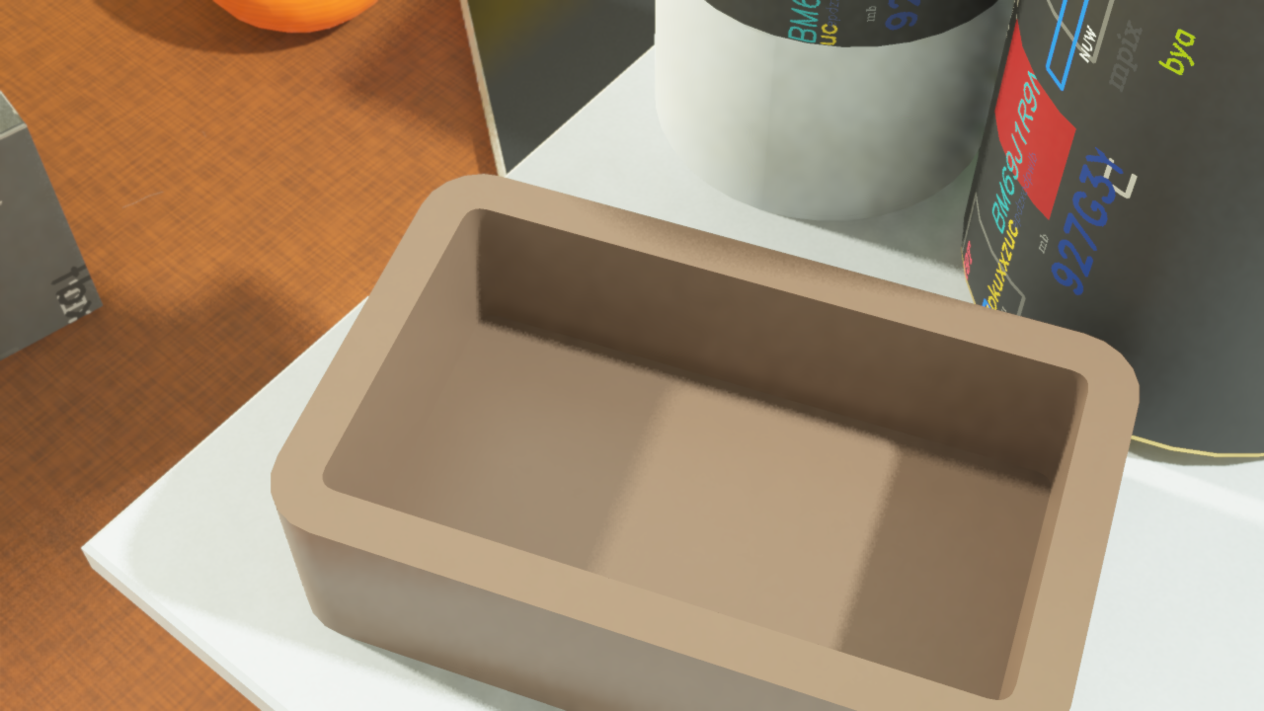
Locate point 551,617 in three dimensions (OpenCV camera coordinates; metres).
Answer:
(-0.010, 0.033, 0.211)

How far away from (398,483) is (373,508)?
0.033 meters

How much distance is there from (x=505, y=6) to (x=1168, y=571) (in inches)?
14.77

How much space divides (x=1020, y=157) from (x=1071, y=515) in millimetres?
53

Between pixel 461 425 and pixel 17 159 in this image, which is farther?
pixel 17 159

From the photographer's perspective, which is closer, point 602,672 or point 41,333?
point 602,672

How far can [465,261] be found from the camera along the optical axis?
0.834ft

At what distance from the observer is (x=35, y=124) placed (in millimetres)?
549

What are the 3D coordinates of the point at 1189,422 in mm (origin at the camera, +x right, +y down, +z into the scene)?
(82, 10, 246)

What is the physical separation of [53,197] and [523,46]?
16.5cm

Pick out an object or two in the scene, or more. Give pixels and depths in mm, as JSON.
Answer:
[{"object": "tray", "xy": [700, 472], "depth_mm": 252}]

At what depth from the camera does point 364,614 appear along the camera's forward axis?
0.757 feet

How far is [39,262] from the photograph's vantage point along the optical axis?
47.5cm

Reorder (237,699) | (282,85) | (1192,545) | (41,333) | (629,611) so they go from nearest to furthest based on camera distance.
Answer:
1. (629,611)
2. (1192,545)
3. (237,699)
4. (41,333)
5. (282,85)

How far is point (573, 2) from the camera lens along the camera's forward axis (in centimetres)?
56.8

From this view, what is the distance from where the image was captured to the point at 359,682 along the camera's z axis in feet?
0.772

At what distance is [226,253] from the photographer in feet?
1.693

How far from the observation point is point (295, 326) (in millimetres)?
499
